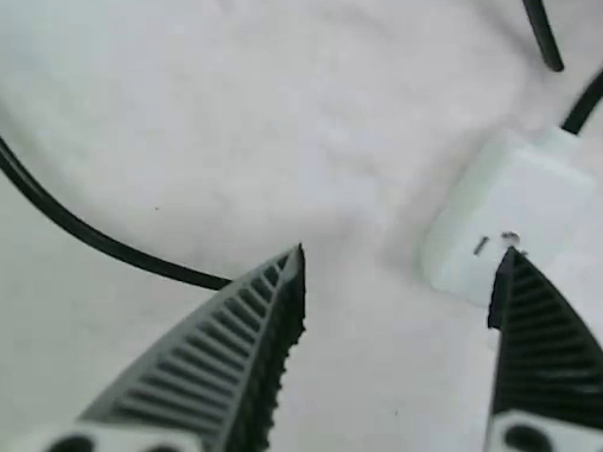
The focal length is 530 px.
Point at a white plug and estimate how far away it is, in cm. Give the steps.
Pixel: (521, 196)
Opposite edges: (456, 293), (564, 131)
Apparent size = sqrt((564 - 456)**2 + (293 - 131)**2) = 195 px
Real size ~ 6.3 cm
Depth = focal length * real size / apparent size = 530 * 6.3 / 195 = 17.1 cm
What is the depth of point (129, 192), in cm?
16.2
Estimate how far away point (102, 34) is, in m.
0.143
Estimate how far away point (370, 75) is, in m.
0.148
